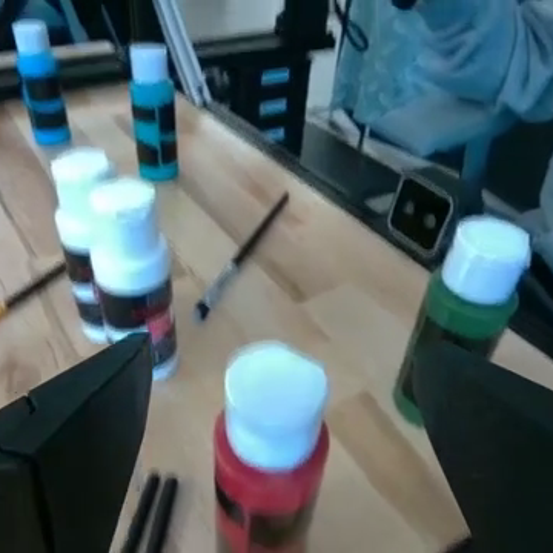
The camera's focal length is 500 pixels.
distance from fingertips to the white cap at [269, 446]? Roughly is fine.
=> around 1 inch
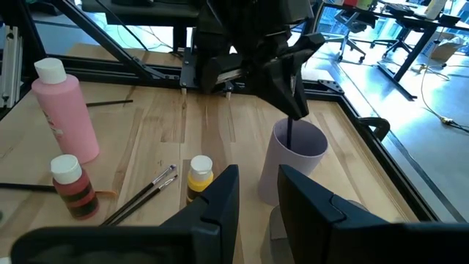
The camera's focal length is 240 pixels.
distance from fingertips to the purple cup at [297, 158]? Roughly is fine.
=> around 8 inches
